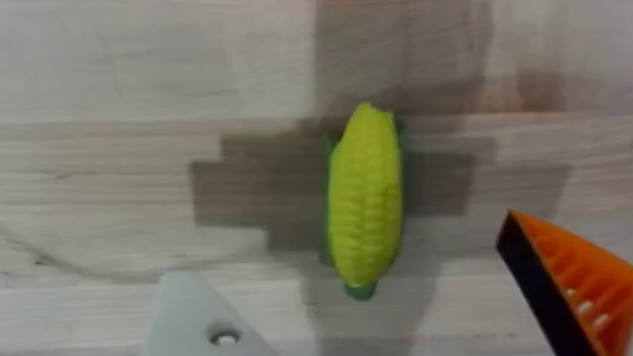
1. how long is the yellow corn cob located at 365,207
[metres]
0.092 m
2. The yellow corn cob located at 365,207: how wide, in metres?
0.033 m
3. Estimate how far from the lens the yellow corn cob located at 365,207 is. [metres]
0.196 m
